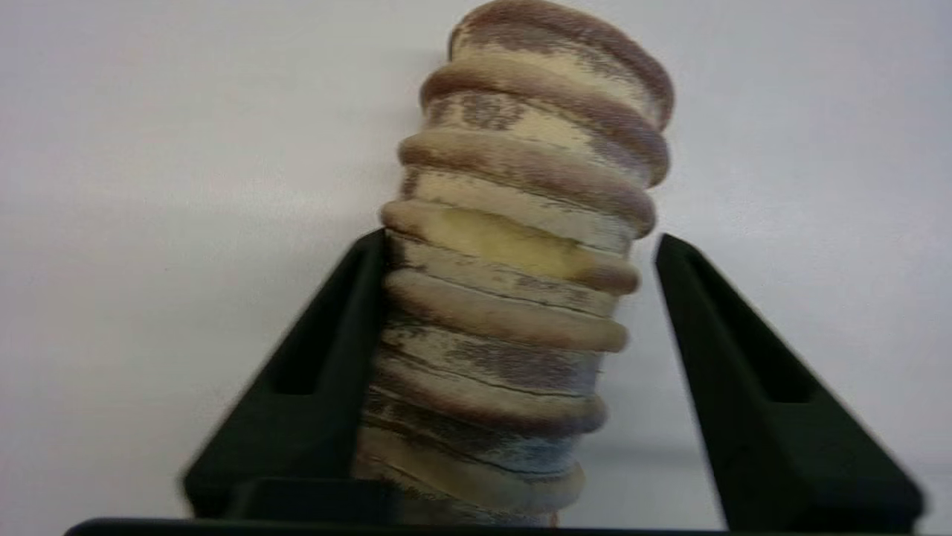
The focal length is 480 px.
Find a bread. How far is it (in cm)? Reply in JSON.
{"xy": [533, 158], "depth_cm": 10.3}
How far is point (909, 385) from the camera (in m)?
0.18
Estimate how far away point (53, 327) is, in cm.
16.7
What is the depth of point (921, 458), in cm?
18.0
